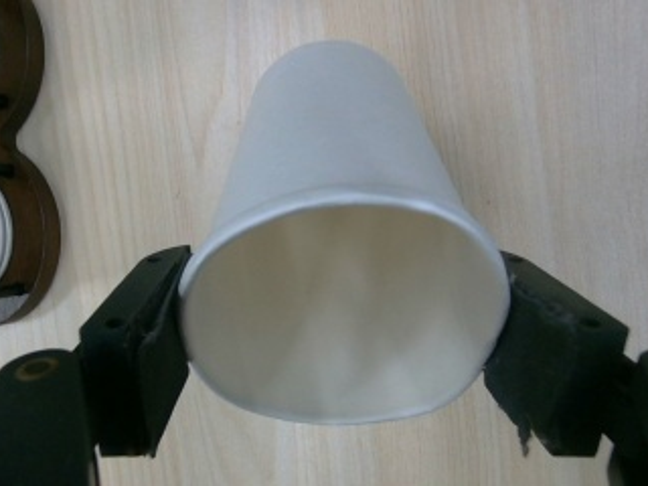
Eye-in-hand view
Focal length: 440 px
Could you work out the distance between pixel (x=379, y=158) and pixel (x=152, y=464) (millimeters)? approx 224 millimeters
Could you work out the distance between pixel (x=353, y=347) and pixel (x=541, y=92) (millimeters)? approx 142 millimeters
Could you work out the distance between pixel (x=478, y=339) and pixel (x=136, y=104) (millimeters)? approx 204 millimeters
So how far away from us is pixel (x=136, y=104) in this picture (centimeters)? About 21.8 centimeters from the camera.
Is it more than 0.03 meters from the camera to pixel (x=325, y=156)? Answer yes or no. Yes
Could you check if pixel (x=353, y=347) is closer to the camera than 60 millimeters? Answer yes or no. No
